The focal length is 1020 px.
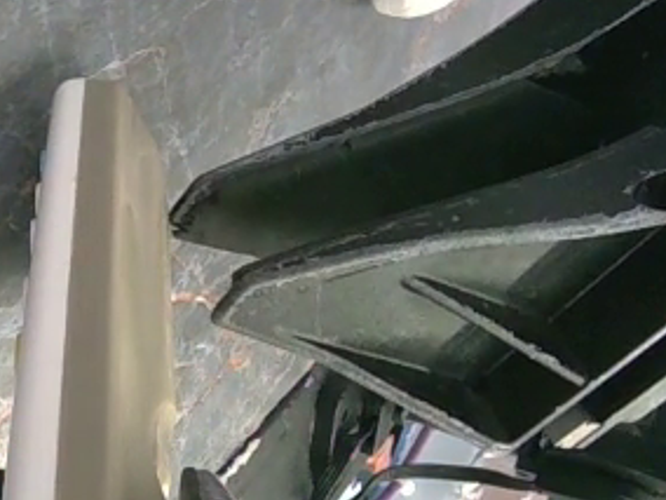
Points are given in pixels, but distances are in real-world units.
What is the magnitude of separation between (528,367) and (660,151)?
0.176 ft

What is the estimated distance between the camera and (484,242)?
194mm

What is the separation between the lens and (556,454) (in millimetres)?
459

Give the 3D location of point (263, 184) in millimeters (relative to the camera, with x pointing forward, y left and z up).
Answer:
(205, 14, 13)

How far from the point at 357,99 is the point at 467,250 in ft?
0.559

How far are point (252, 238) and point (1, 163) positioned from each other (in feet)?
0.174

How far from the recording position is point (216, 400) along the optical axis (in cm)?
32.5

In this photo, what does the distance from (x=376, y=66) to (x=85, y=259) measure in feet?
0.794

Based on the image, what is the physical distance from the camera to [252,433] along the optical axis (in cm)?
36.1

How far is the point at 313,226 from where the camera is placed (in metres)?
0.215

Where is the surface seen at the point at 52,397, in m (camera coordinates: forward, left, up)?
(0.122, 0.035, -0.018)

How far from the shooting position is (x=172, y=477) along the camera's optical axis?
13.2cm

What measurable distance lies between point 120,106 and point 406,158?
6.2 centimetres

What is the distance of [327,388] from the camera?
422 millimetres

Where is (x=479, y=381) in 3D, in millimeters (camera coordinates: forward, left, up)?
(231, -31, -29)

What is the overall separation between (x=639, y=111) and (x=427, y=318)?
6.2cm

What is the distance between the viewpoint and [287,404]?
390 millimetres

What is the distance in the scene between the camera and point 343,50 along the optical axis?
34.1 centimetres
